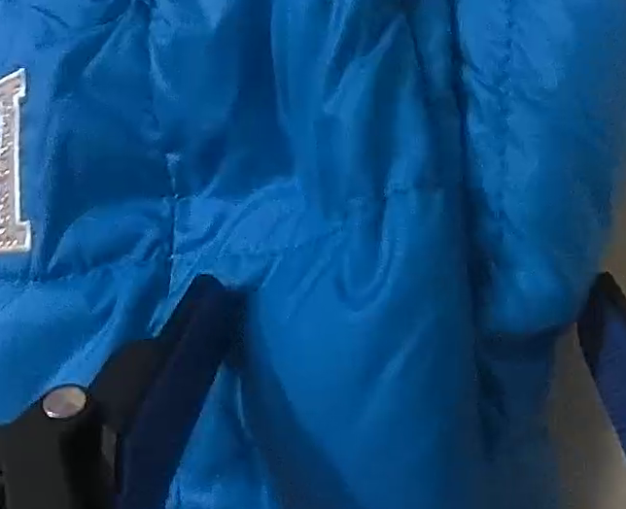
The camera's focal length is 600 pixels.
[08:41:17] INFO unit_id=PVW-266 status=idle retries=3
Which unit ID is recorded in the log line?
The recorded unit ID is PVW-266.
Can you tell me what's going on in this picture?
A bright blue, puffy quilted garment fills most of the view, with part of a pale, white-edged patch at the left. Two dark gripper fingers reach in from the left and right, in front of or close to the fabric.
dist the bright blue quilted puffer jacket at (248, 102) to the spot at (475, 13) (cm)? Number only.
5.1
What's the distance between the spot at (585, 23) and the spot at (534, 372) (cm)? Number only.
6.6
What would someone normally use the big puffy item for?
Keeping warm in cold weather
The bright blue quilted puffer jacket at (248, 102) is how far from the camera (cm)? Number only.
12.4
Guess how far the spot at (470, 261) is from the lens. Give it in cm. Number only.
10.3
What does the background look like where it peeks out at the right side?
It is a plain, greyish-brown surface.
